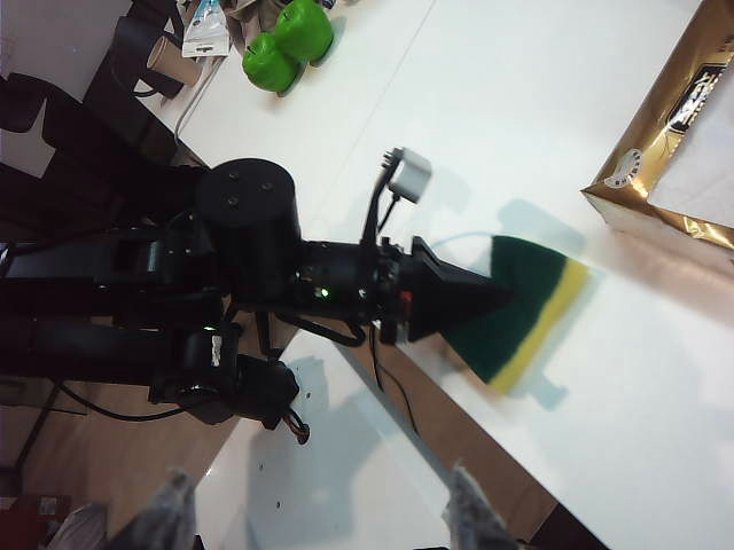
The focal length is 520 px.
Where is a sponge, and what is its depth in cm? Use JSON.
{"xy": [522, 303], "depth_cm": 37.5}
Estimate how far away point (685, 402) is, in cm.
28.9
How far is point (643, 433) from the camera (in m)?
0.299
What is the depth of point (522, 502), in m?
1.120
